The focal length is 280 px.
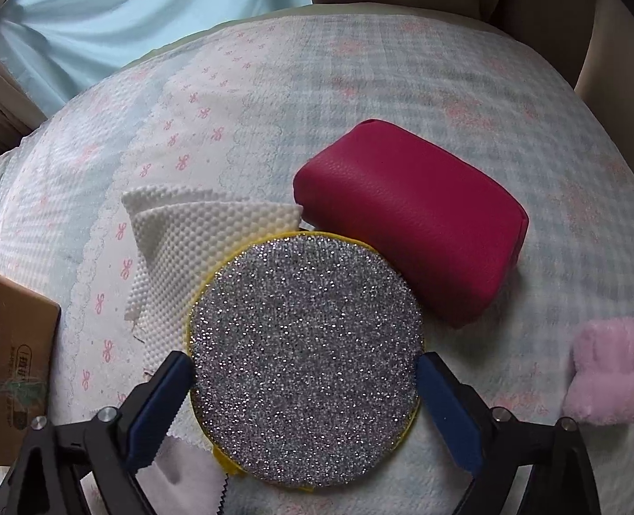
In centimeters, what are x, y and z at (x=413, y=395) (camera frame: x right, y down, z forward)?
(4.0, 5.6, 10.0)

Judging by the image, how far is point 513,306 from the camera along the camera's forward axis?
0.391ft

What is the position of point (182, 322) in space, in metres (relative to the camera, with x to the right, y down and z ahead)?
(-0.068, 0.032, 0.127)

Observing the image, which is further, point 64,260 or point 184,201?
point 64,260

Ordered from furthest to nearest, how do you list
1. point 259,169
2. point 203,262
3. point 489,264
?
point 259,169 → point 203,262 → point 489,264

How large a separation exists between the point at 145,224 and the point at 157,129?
0.18 meters

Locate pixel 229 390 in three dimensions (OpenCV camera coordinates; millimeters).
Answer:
(-34, 52, 97)

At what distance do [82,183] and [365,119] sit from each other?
323 mm

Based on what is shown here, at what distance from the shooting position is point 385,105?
193 millimetres

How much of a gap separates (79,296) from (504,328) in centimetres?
30.8

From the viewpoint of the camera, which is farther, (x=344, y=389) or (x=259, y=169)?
(x=259, y=169)

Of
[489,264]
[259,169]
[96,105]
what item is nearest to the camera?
[489,264]

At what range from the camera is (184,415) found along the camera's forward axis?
0.12 metres

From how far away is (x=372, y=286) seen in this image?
4.27 inches

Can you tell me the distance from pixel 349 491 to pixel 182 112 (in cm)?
34.2

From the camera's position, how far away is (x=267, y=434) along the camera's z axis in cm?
9.3

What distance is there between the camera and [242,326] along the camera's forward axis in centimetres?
10.3

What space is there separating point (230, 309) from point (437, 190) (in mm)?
100

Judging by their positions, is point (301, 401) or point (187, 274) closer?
point (301, 401)

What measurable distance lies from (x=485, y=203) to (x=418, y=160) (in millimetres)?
37

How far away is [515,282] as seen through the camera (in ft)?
0.41

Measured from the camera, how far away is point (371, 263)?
0.363ft

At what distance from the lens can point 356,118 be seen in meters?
0.19
